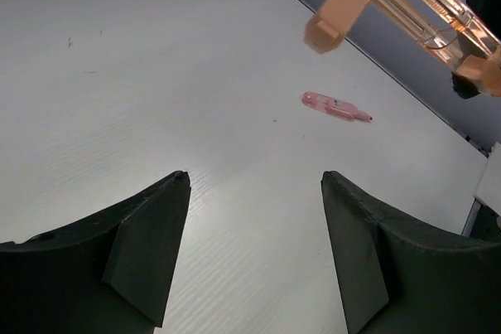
**Question:** How far is it from the fingertips to the pink pen seen at 339,108?
**Answer:** 0.361 m, roughly.

